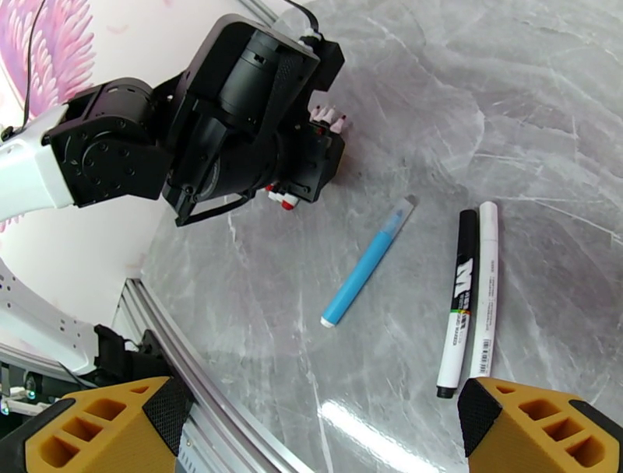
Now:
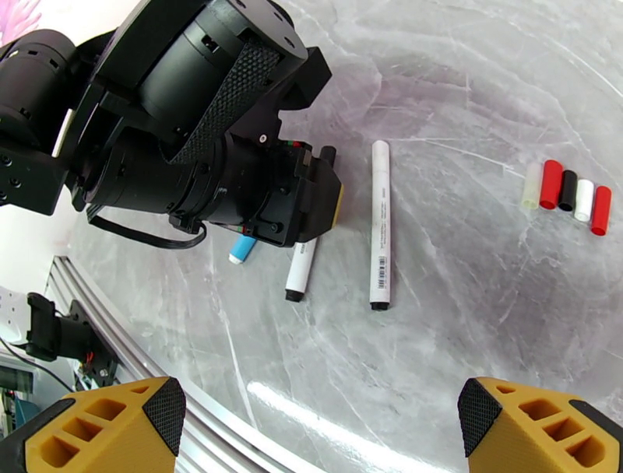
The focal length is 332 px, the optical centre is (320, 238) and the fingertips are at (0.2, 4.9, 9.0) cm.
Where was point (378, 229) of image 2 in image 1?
[485, 308]
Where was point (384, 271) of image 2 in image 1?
[486, 355]
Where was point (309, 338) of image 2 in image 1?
[401, 412]
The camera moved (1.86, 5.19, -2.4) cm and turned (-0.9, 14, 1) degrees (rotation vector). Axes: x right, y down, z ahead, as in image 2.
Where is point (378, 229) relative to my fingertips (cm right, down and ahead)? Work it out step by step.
Same point in image 1: (485, 308)
Lens distortion: too large to triangulate
Depth by eye ≈ 25.5 cm
Right of the camera = (x - centre x) * depth / focal length = (378 - 320) * 25.5 / 332 = 4.5 cm
Down from the camera = (y - centre y) * depth / focal length = (229 - 238) * 25.5 / 332 = -0.7 cm
From the fingertips = (right, down, depth) - fingertips = (4.5, -0.7, 25.5) - (0.2, 4.9, 9.0) = (4.3, -5.6, 16.5) cm
Between the fingers? no
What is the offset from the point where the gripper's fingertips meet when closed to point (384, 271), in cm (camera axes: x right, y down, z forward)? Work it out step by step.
Same point in image 1: (486, 355)
Lens distortion: too large to triangulate
Depth by eye ≈ 24.4 cm
Right of the camera = (x - centre x) * depth / focal length = (384 - 320) * 24.4 / 332 = 4.7 cm
Down from the camera = (y - centre y) * depth / focal length = (271 - 238) * 24.4 / 332 = 2.4 cm
From the fingertips = (right, down, depth) - fingertips = (4.7, 2.4, 24.4) - (0.2, 4.9, 9.0) = (4.5, -2.5, 15.4) cm
Between the fingers? no
